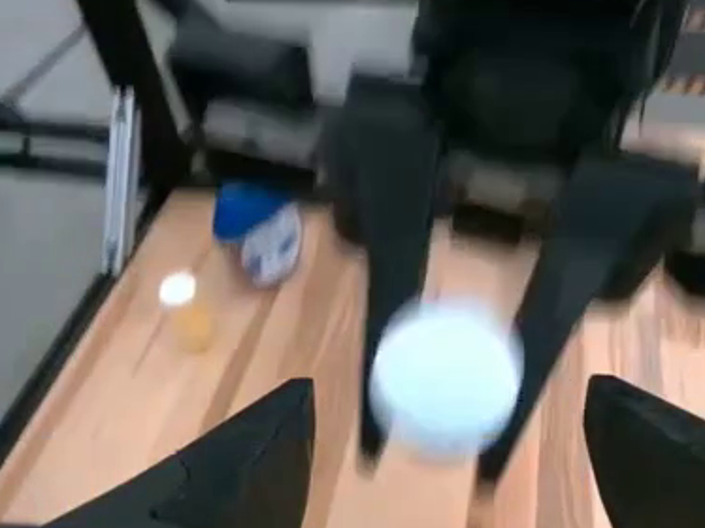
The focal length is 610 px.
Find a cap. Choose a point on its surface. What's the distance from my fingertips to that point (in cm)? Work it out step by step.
Where the fingertips would meet: pixel (454, 403), depth ~ 10.9 cm
Cap: pixel (445, 376), depth ~ 10.7 cm
Ahead = object depth - fingertip depth = 10.7 - 10.9 = -0.2 cm
Right of the fingertips ~ -0.2 cm
Down from the fingertips ~ -0.5 cm
Straight-line distance = sqrt(ahead**2 + right**2 + down**2) = sqrt((-0.2)**2 + (-0.2)**2 + (-0.5)**2) = 0.6 cm
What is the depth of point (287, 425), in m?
0.086
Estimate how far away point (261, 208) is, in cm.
45.9
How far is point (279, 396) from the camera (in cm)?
9.6
